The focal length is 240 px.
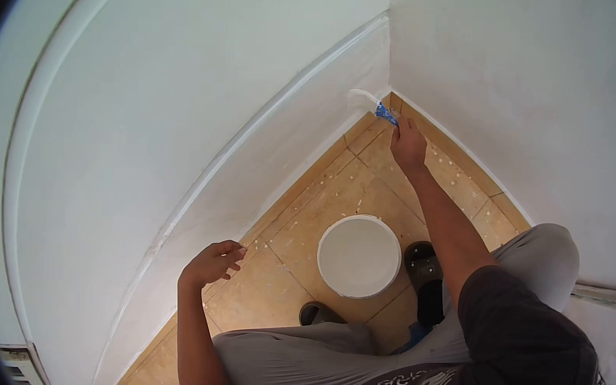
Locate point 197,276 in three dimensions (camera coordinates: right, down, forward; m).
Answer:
(-0.187, 0.138, 0.350)

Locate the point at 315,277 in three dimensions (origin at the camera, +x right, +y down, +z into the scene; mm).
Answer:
(20, 261, 696)

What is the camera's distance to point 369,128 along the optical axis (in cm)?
73.9

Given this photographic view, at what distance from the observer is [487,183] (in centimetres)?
58.3

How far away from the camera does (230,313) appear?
758 millimetres

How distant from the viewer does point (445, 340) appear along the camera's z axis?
30.3cm

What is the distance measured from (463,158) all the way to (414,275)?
39.1 centimetres

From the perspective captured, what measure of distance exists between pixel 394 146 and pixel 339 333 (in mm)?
480

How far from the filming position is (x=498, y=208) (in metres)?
0.573

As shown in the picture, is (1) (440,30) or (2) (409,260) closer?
(1) (440,30)

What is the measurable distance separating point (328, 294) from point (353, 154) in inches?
17.35

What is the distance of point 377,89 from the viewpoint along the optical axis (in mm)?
605

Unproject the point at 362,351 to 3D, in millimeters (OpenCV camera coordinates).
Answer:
(135, 420, 515)

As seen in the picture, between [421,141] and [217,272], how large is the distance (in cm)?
49.7

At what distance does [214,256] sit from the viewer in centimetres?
38.2

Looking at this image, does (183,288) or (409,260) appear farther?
(409,260)

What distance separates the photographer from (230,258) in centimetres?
40.8

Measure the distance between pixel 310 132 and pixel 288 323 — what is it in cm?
59.1

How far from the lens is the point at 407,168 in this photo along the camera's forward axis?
482 mm

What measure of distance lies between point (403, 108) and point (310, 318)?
0.704 meters
